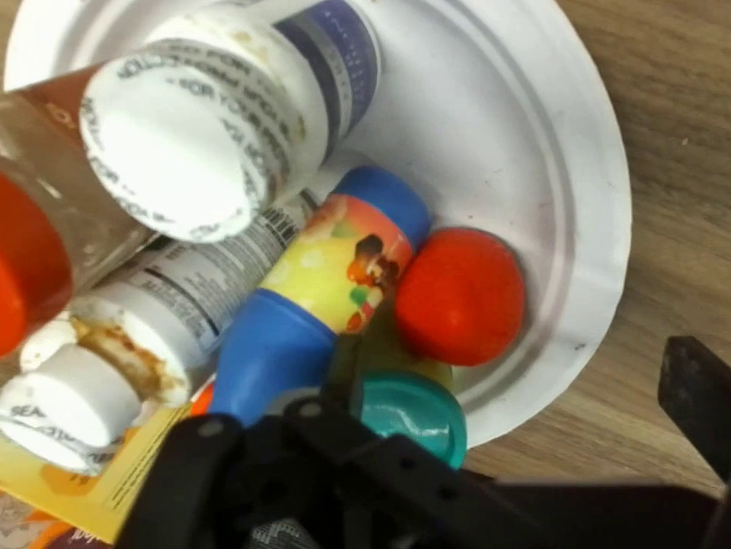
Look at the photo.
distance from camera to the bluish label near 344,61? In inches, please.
5.6 inches.
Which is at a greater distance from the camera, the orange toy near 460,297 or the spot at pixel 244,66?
The orange toy near 460,297.
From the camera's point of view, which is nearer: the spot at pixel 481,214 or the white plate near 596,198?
The white plate near 596,198.
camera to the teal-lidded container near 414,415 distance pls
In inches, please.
6.8 inches.
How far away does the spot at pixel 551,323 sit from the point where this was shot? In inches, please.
7.3 inches.
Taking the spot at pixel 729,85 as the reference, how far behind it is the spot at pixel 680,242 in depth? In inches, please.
1.1 inches.
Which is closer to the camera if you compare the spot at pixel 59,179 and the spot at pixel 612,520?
The spot at pixel 612,520.
